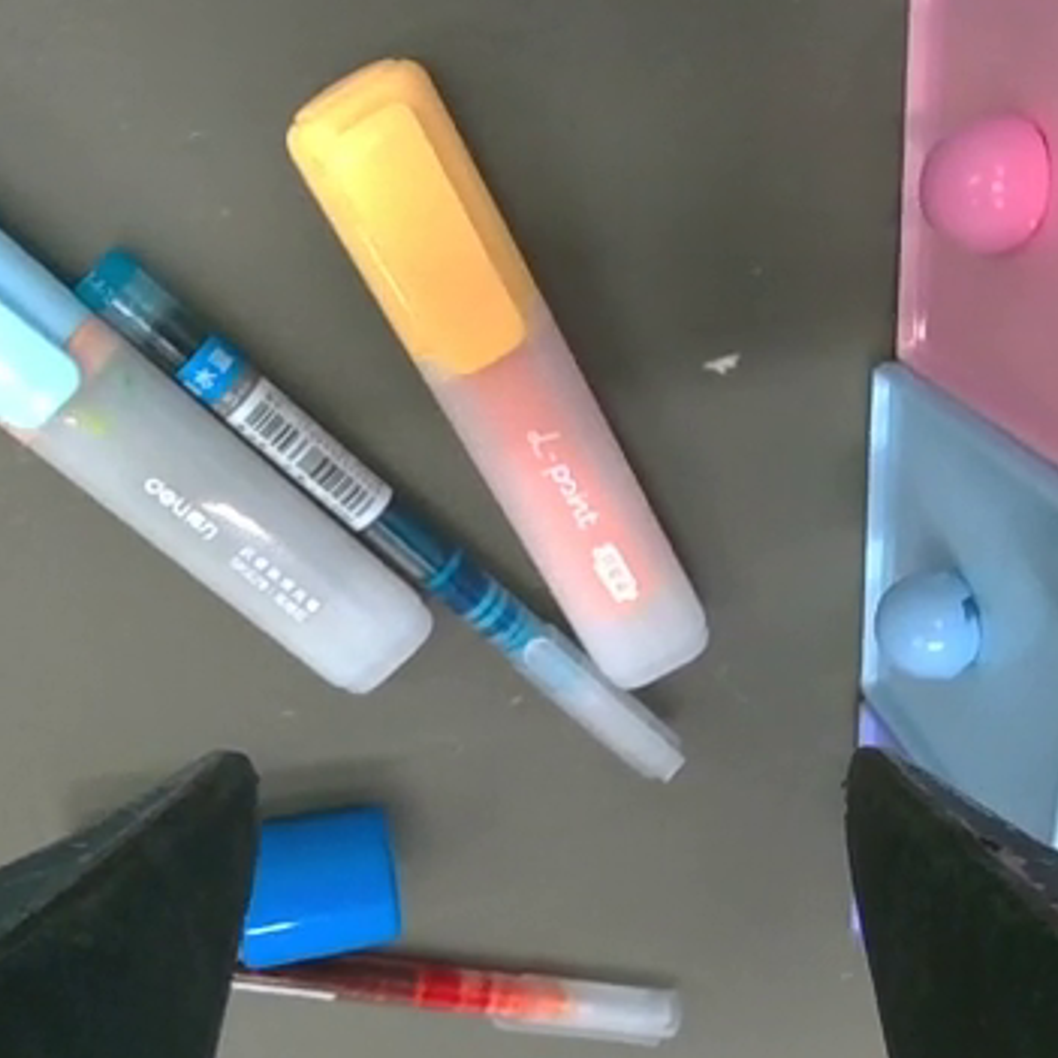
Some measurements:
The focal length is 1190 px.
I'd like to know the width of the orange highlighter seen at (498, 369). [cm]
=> 2.2 centimeters
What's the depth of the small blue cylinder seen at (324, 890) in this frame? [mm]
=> 226 millimeters
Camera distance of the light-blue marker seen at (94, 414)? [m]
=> 0.183 meters
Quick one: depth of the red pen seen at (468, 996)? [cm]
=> 26.9 centimeters
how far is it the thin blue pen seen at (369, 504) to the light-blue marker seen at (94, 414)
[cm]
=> 4.6 centimeters
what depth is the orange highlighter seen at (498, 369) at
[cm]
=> 19.2 centimeters
